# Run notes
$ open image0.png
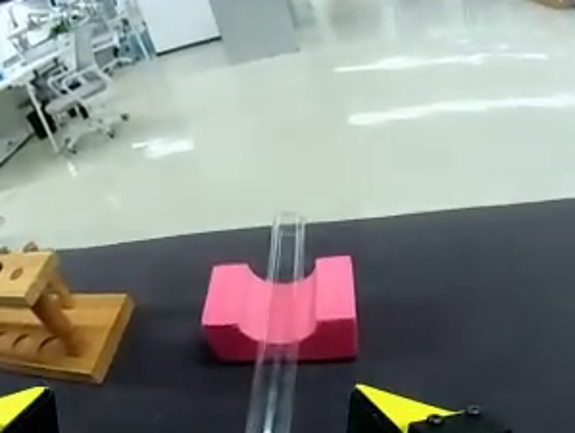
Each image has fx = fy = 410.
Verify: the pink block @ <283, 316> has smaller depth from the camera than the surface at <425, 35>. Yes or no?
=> Yes.
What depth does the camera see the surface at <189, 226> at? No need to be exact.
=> 1.7 m.
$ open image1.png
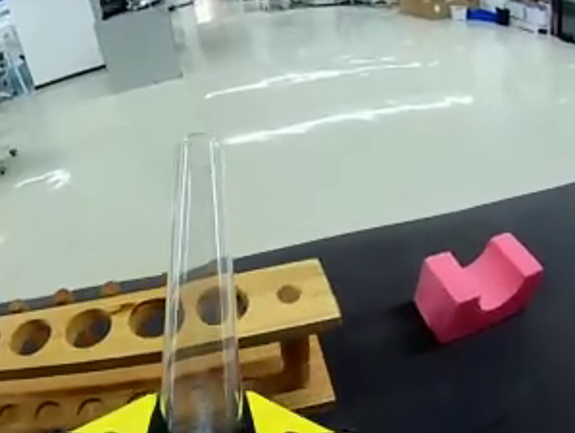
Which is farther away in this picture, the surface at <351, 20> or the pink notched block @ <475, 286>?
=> The surface at <351, 20>.
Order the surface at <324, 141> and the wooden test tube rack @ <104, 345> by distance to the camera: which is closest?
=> The wooden test tube rack @ <104, 345>.
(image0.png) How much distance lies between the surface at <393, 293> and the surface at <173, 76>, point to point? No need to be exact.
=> 4.2 m.
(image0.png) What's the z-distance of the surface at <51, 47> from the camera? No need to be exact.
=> 3.4 m.
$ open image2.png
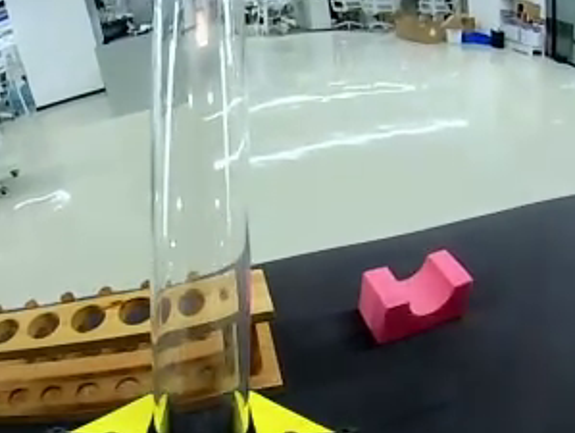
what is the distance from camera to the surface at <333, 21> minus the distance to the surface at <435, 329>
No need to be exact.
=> 5.8 m.
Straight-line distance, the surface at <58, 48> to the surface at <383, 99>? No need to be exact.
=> 3.7 m.
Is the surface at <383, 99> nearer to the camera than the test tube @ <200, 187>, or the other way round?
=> The test tube @ <200, 187>.
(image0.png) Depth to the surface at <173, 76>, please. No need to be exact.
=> 4.0 m.
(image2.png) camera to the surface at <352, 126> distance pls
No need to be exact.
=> 2.9 m.
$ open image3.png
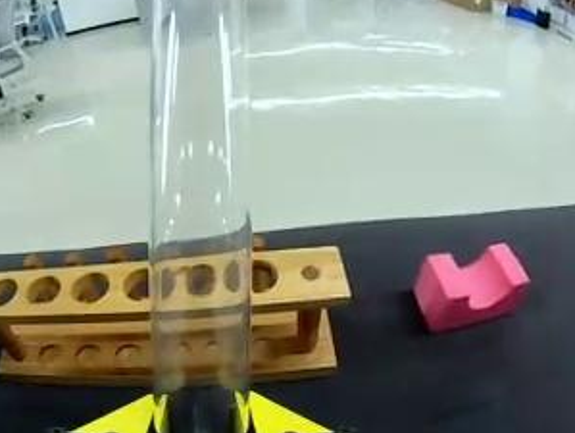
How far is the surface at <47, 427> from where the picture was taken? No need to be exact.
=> 0.2 m.
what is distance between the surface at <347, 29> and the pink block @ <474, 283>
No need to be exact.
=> 3.9 m.
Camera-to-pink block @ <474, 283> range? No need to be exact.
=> 0.3 m.
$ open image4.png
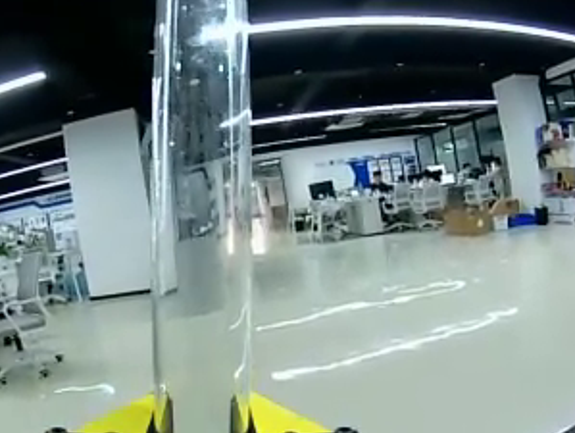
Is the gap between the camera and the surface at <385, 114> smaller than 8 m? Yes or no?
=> Yes.
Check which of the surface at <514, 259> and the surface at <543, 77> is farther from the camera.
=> The surface at <543, 77>.
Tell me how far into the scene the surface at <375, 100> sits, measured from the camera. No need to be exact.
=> 5.5 m.
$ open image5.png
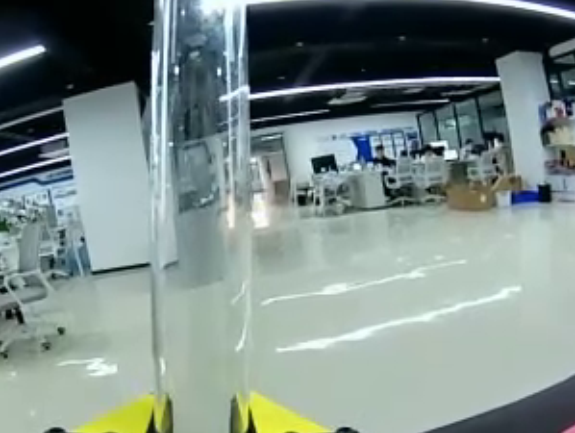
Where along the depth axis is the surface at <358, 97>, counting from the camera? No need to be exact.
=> 5.8 m.
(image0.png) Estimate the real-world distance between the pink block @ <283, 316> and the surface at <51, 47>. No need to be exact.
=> 4.4 m.
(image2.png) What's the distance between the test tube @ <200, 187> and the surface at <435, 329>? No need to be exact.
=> 0.3 m.
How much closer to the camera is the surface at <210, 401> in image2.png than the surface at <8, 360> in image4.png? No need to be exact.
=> 2.3 m.
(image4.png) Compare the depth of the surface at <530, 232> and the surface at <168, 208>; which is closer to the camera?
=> The surface at <168, 208>.
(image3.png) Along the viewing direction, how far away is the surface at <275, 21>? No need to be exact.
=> 3.8 m.
